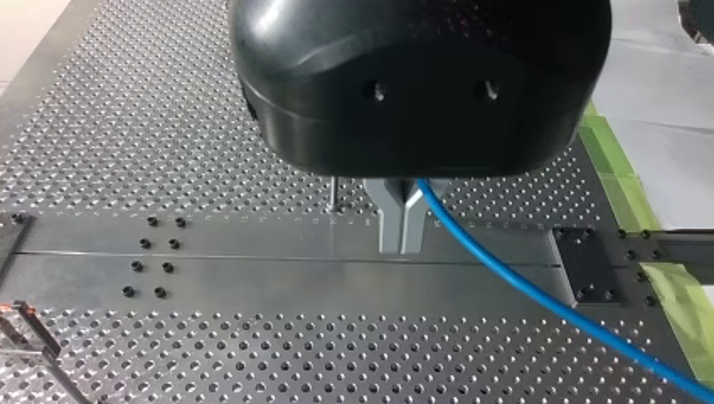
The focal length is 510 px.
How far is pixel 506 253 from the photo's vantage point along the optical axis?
56.3cm

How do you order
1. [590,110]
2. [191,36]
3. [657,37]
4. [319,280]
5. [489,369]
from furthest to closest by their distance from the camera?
[657,37] → [191,36] → [590,110] → [319,280] → [489,369]

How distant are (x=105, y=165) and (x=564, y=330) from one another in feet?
1.794

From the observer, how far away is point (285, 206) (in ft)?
1.937

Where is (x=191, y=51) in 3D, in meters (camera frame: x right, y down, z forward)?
(-0.262, -0.255, 0.784)

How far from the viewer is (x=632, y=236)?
0.587 metres

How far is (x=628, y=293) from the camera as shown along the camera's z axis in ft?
1.758

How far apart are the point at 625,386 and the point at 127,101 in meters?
0.679

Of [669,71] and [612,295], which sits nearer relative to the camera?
[612,295]

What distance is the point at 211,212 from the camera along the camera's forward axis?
1.891 ft

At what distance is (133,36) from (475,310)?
66.9 cm

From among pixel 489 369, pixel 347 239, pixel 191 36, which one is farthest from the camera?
pixel 191 36

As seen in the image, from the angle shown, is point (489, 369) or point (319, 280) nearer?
point (489, 369)

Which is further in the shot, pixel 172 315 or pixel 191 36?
pixel 191 36

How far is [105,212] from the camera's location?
56.7 cm

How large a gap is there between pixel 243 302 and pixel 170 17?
570mm

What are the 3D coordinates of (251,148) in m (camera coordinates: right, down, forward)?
(-0.141, -0.088, 0.650)

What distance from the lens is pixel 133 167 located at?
2.020 feet

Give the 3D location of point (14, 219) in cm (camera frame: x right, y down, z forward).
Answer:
(-37.1, 0.2, 54.6)

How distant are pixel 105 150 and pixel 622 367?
24.45 inches

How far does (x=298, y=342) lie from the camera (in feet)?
1.572

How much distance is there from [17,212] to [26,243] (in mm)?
42

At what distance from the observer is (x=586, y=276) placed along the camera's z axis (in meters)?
0.543
